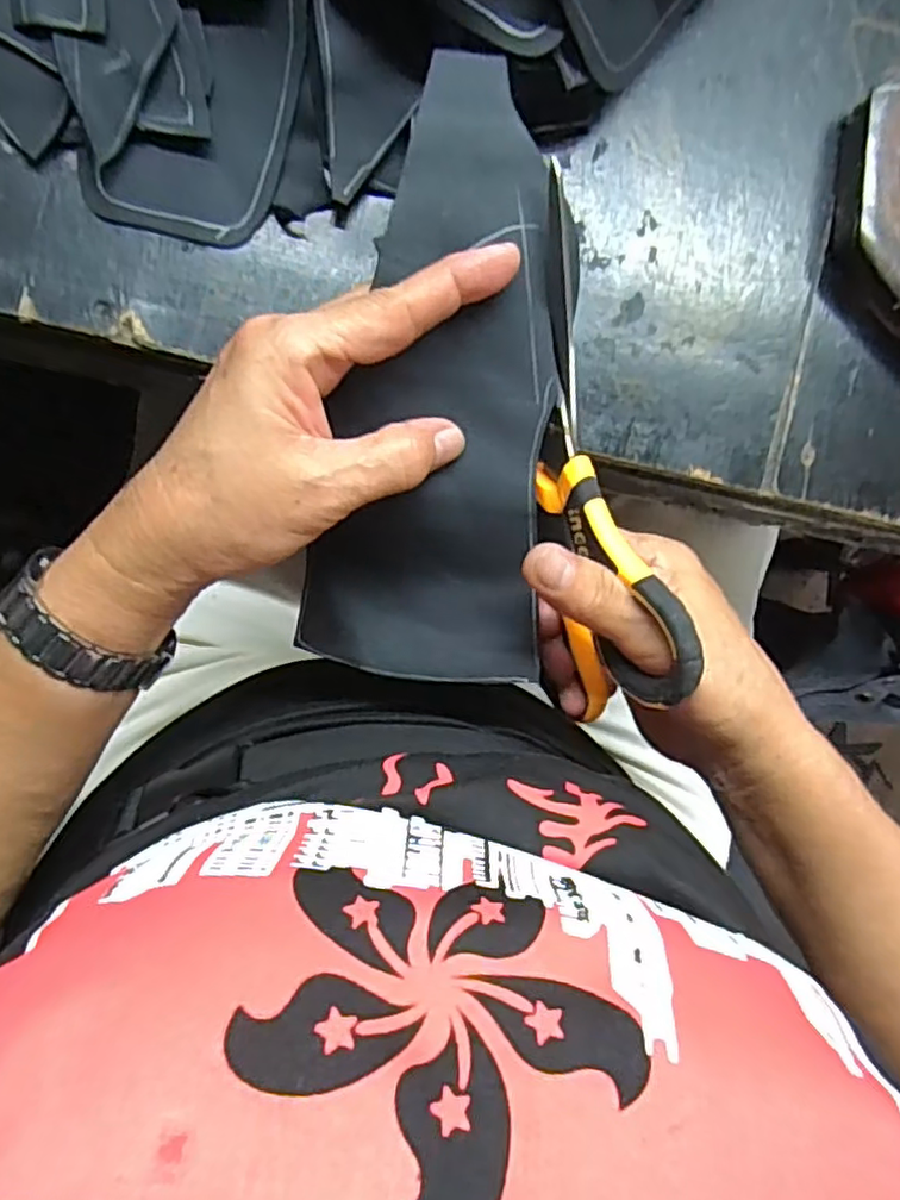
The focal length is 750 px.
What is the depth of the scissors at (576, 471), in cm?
26.9
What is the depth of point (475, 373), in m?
0.257
